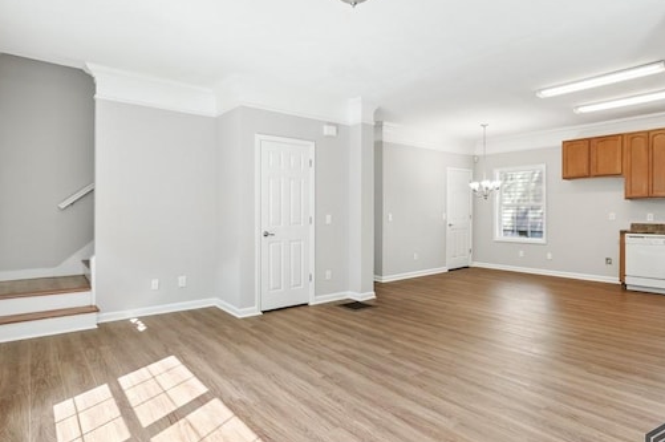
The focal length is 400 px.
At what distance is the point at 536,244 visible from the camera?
802 cm

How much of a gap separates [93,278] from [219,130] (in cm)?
230

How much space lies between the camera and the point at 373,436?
2.24 m

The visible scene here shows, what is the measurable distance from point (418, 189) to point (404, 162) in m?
0.64

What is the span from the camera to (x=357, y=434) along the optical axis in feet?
7.41

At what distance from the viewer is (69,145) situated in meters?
5.01

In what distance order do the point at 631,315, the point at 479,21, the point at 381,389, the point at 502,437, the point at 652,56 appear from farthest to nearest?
the point at 631,315
the point at 652,56
the point at 479,21
the point at 381,389
the point at 502,437

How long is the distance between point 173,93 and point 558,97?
5072 mm

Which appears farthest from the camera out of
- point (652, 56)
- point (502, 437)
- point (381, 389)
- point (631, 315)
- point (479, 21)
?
point (631, 315)

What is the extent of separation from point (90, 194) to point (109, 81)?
155 cm

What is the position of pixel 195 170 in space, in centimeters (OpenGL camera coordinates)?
(-176, 65, -513)

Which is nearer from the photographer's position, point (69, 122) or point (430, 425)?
point (430, 425)

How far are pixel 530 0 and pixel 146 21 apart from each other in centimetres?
306

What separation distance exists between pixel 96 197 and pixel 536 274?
25.2 feet

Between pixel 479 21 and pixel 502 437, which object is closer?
pixel 502 437

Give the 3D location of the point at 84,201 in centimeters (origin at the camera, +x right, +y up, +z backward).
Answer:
(-322, 26, -516)

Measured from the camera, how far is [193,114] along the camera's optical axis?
16.8 feet

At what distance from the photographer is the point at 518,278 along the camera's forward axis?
758 cm

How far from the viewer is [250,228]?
15.8ft

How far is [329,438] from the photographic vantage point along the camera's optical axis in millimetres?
2222

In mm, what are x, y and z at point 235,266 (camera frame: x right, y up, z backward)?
(-1184, -550, -4860)

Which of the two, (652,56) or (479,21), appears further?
(652,56)

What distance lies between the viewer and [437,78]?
4.77 m
